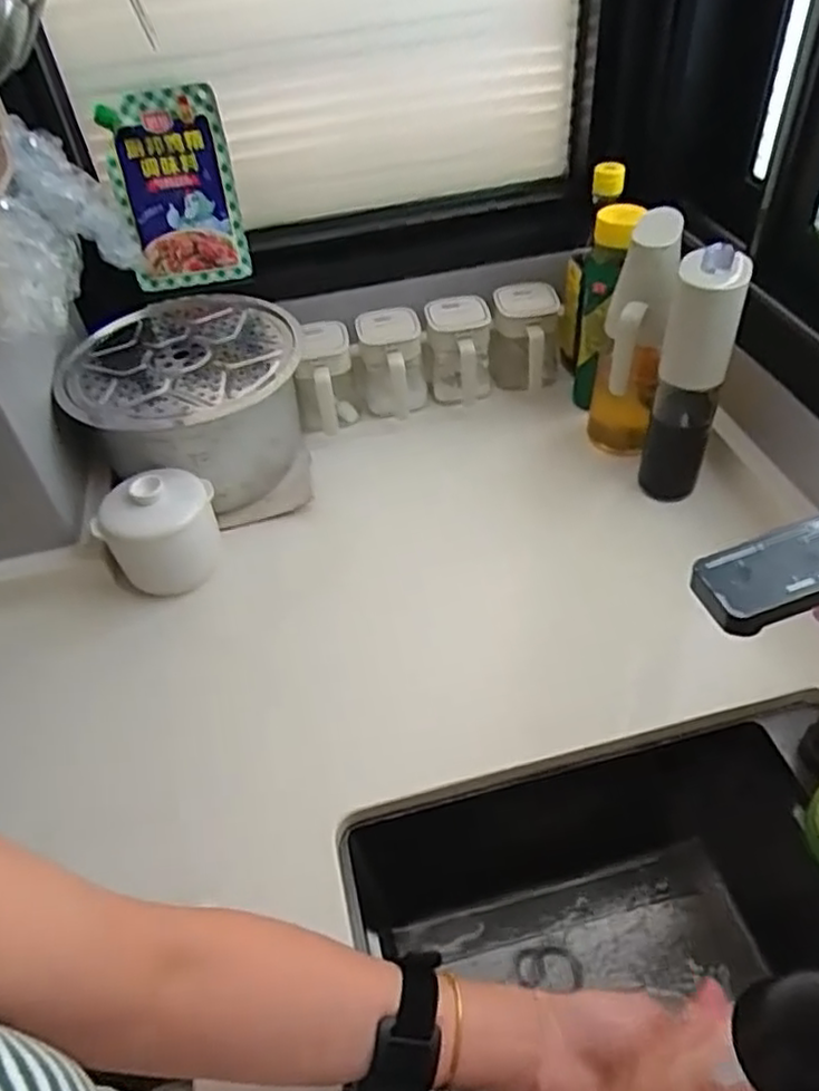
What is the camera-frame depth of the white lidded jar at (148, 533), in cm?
71.1
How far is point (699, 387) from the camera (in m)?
0.68
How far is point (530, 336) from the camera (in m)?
0.86
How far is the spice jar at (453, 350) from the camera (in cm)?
90.0
